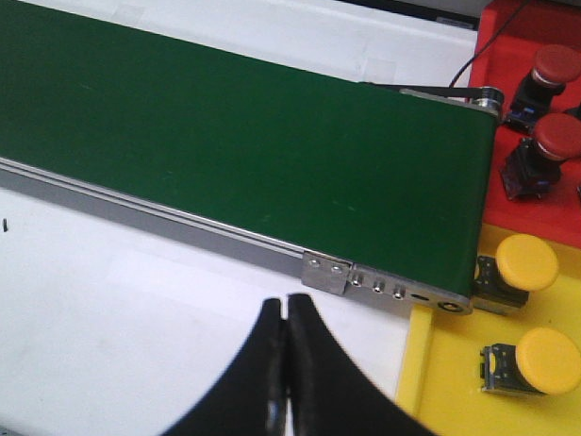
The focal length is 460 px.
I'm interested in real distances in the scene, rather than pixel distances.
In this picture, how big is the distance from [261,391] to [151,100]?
13.06 inches

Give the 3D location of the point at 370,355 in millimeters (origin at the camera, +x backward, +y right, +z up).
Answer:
(-354, 60, -103)

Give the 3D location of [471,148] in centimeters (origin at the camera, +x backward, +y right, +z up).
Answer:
(-34.6, 13.3, 5.1)

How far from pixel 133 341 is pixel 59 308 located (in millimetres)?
67

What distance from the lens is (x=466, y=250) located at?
1.027ft

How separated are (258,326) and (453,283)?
9.24 inches

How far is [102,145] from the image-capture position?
347mm

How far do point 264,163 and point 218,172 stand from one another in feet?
0.11

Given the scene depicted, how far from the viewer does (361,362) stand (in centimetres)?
35.1

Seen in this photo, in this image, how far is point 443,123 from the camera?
35.5 cm

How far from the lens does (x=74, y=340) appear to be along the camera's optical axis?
0.36 m

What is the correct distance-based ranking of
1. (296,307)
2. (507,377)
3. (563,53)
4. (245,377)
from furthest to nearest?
(563,53) → (507,377) → (296,307) → (245,377)

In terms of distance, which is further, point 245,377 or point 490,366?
point 490,366

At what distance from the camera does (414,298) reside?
1.035 feet

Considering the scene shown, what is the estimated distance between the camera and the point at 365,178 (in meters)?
0.34

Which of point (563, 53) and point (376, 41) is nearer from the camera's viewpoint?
point (563, 53)

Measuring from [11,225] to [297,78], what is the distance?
10.71 inches

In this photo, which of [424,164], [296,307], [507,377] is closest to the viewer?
[296,307]

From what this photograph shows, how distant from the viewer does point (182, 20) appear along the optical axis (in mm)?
497

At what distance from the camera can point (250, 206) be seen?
0.33 m

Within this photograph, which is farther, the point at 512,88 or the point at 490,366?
the point at 512,88

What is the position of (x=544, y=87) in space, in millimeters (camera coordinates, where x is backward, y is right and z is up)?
(-380, 206, 106)

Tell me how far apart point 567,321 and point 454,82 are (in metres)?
0.23
